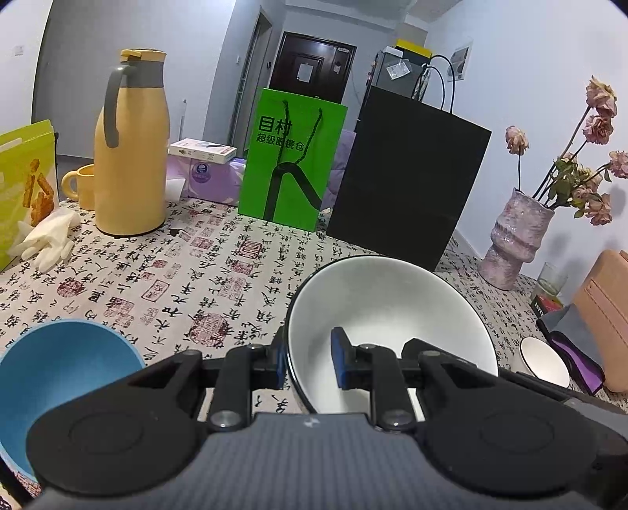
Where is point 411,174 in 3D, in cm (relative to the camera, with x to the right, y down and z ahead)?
(19.9, -17.4, 55.1)

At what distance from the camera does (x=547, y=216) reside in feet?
1.764

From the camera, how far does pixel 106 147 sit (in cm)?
35.5

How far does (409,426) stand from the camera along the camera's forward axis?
0.190 ft

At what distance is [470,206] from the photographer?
4.994 ft

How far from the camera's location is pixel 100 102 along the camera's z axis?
7.554 feet

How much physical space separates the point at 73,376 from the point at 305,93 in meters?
5.088

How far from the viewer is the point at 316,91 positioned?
433.8cm

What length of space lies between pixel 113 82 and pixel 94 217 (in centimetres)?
29.6

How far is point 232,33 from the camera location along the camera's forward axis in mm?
2203

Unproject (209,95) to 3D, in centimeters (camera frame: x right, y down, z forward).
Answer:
(-99.2, -160.1, 238.4)

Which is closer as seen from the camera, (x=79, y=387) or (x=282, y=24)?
(x=79, y=387)

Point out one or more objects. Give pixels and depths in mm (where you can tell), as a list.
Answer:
- yellow thermos jug (132,145): 372 mm
- snack packet (26,184)
- table (165,283): 381 mm
- pink vase (516,239): 588 mm
- matching mug (81,186): 461 mm

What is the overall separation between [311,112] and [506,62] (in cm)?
161.2

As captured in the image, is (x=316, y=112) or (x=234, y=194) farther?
(x=234, y=194)

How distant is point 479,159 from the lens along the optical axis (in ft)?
1.636

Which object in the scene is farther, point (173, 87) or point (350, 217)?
point (173, 87)

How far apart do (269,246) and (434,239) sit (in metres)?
0.349
